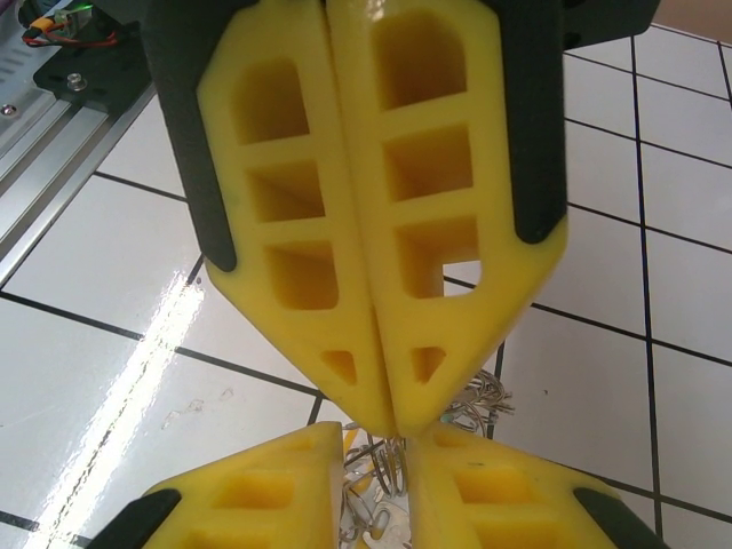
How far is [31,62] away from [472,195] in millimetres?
436

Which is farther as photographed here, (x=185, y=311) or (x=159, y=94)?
(x=185, y=311)

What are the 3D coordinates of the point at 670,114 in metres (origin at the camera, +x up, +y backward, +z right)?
(0.157, -0.426, 0.291)

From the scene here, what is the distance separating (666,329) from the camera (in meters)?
0.309

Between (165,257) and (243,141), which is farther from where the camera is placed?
(165,257)

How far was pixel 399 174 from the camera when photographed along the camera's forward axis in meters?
0.061

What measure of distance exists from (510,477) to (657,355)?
0.287m

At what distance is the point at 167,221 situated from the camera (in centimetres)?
30.1

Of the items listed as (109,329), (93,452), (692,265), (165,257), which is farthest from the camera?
(692,265)

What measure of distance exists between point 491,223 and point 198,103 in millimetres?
42

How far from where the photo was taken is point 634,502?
25.1cm

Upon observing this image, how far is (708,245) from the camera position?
35.3 centimetres

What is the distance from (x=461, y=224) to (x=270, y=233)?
0.086ft

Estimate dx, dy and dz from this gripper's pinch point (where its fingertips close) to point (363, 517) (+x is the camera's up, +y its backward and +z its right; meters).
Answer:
(-0.082, -0.127, -0.003)

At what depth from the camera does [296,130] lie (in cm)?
7.0

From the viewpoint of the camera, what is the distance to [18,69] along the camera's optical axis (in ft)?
1.138

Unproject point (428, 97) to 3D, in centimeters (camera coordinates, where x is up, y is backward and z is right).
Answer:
(2.6, -6.5, 0.9)

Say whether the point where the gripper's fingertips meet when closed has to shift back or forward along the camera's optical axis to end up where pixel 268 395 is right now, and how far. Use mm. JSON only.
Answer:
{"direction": "forward", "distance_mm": 162}

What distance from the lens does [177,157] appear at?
64mm

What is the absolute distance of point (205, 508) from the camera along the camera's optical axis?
6.1cm

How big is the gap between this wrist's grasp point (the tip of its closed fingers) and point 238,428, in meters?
0.173

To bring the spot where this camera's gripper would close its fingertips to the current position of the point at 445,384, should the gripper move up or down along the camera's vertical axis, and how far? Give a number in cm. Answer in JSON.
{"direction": "up", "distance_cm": 2.0}

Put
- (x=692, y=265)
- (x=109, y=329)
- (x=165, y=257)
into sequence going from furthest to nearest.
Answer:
(x=692, y=265), (x=165, y=257), (x=109, y=329)

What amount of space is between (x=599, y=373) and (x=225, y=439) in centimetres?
23.1

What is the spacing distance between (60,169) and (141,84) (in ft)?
0.310

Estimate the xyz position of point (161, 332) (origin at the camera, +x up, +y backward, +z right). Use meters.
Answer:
(-0.031, -0.264, -0.120)

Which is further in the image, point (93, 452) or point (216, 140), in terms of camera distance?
point (93, 452)
